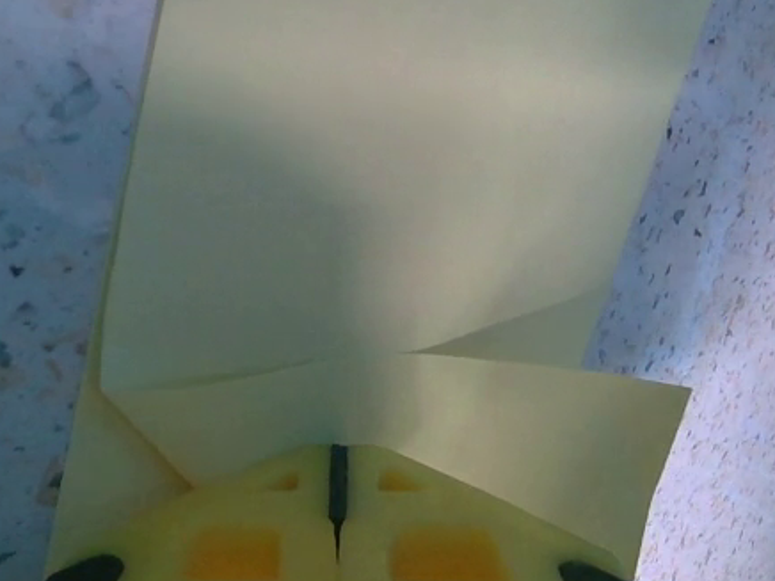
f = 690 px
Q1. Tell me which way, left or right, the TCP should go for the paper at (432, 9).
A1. Right for the paper at (432, 9).

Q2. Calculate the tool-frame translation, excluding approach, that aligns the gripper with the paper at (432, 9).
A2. Move 0.011 m right and 0.059 m up.

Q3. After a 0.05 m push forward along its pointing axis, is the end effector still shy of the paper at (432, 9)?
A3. No.

